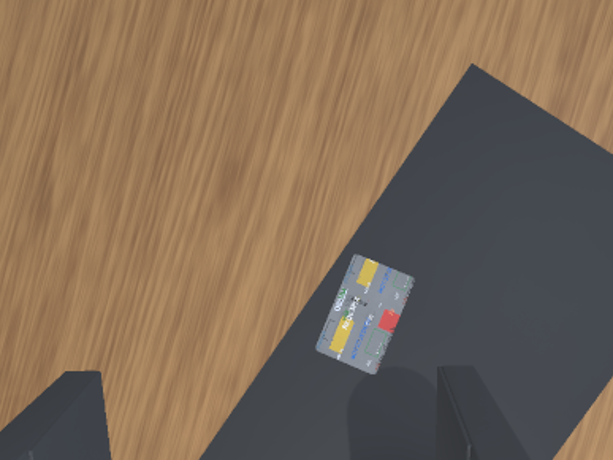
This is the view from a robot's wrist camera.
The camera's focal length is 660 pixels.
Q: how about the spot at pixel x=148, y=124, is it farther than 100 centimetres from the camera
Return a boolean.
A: False
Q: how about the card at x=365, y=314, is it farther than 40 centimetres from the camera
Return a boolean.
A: True
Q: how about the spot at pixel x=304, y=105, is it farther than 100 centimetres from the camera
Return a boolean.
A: False
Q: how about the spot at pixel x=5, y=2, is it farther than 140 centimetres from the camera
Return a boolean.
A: False
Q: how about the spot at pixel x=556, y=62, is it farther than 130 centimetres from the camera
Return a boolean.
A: False
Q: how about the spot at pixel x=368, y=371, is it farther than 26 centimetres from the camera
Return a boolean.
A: True
